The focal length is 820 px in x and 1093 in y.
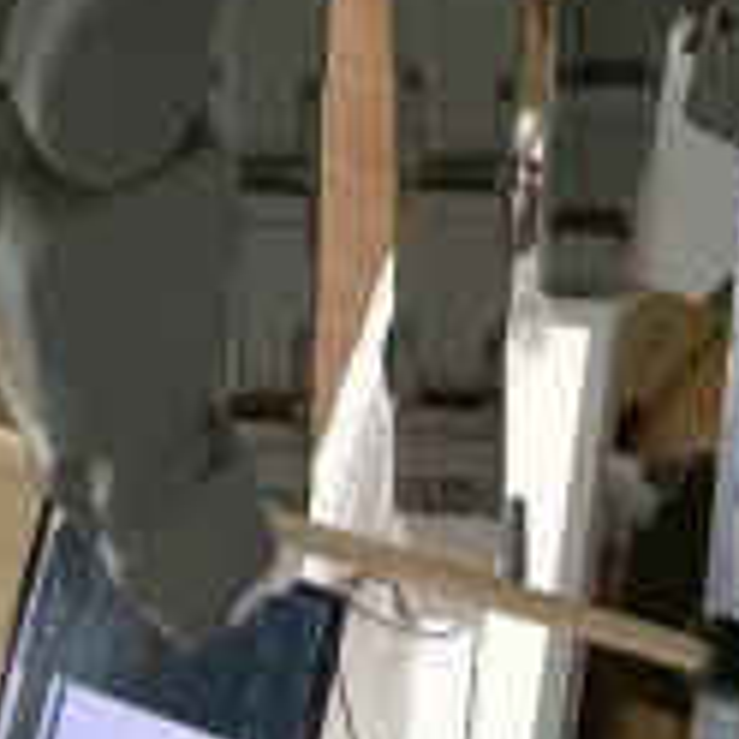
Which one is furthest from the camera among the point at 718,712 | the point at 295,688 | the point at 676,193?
the point at 295,688

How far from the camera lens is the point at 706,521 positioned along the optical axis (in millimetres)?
850

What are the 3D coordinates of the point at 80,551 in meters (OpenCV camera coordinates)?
(-0.297, 0.142, 0.855)

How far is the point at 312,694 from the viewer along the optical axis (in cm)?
82.6

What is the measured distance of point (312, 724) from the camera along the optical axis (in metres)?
0.823

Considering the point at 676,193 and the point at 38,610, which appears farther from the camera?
the point at 38,610

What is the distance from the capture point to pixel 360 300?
2.630 m

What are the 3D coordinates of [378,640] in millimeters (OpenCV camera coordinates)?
(12, 260, 1035)

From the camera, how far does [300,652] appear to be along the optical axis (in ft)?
2.733

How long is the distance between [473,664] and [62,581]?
1.468 ft

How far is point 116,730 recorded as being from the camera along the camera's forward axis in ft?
2.701

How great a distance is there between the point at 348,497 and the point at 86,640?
11.75 inches

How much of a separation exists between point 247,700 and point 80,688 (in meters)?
0.168

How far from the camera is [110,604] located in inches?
33.30

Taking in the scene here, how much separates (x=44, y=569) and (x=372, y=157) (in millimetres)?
2224

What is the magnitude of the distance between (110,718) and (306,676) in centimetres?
19.8

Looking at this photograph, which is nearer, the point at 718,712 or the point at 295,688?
the point at 718,712

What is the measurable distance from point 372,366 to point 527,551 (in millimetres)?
436

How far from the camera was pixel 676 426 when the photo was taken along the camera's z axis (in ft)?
5.975

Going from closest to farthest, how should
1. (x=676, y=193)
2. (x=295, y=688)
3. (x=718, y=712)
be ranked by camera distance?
(x=718, y=712) → (x=676, y=193) → (x=295, y=688)

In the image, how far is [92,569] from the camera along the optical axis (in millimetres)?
852

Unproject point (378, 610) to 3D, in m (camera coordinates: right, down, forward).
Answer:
(0.012, 0.229, 1.026)
